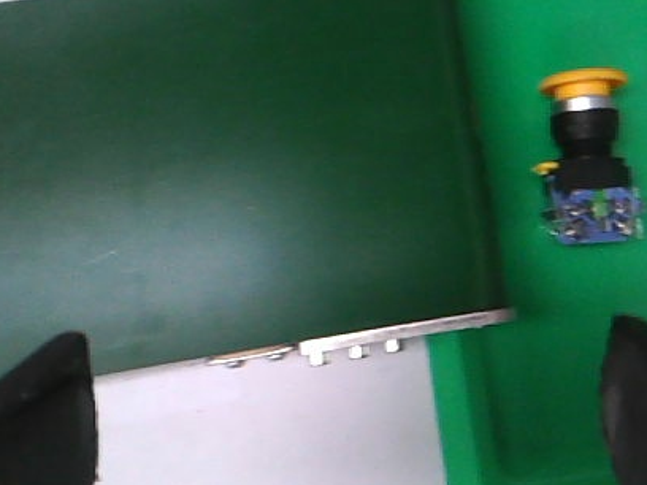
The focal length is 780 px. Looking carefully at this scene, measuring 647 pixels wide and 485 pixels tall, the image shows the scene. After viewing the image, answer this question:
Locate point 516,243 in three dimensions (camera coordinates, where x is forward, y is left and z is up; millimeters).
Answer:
(352, -87, 0)

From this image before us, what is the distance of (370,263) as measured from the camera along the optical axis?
28.9 centimetres

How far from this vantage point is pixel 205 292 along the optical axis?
29.0 centimetres

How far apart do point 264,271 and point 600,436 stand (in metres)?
0.17

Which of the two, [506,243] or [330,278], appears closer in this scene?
[330,278]

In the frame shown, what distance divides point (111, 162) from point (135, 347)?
6.9 centimetres

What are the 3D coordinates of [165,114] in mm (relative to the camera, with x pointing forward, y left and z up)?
(298, 60, 49)

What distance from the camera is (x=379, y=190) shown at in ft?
0.96

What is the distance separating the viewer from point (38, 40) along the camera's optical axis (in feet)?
0.99

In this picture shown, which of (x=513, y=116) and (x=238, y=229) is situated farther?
(x=513, y=116)

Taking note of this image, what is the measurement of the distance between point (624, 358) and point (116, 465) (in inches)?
11.18

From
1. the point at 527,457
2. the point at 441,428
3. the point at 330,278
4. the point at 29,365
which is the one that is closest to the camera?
the point at 29,365

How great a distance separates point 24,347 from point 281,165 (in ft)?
0.37

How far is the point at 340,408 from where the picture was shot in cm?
34.8

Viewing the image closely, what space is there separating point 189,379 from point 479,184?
155mm

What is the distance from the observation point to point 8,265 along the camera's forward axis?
0.961ft

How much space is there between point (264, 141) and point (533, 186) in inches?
5.26

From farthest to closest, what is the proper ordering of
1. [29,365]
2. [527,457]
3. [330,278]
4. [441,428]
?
[527,457] → [441,428] → [330,278] → [29,365]

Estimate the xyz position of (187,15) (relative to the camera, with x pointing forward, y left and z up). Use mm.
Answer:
(302, 53, 89)

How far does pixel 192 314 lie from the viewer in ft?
0.95

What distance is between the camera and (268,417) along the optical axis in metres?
0.35

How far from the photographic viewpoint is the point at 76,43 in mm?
301
